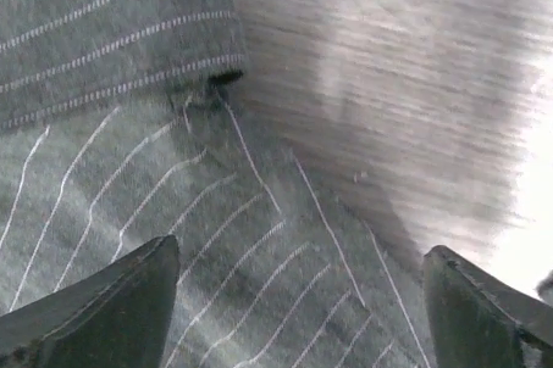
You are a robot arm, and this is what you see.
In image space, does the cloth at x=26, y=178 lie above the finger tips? yes
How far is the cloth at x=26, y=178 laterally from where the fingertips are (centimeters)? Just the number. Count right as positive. -8
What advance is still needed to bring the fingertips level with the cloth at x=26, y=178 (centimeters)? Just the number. 2
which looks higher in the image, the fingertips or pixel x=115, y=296 the fingertips
